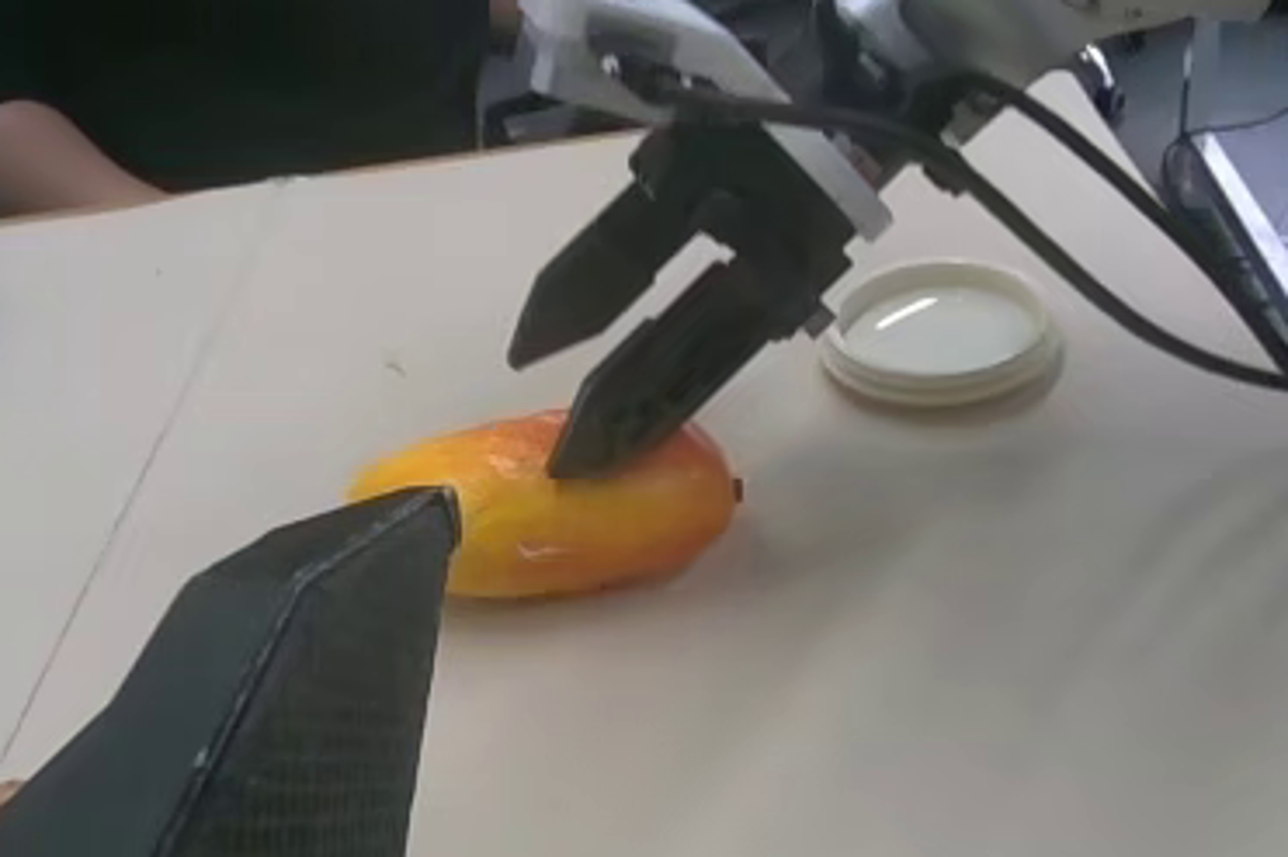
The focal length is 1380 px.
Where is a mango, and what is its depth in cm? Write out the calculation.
Pixel: (539, 536)
Edges: (530, 419), (565, 596)
Apparent span = √((565 − 530)² + (596 − 419)²) = 180 px
Real span ≈ 5.2 cm
Depth = focal length × real span / apparent span = 1380 × 5.2 / 180 = 39.9 cm
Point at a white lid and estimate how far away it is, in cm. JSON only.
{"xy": [932, 334], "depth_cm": 50.3}
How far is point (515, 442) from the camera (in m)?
0.39
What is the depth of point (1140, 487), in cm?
42.5
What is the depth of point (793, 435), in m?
0.46
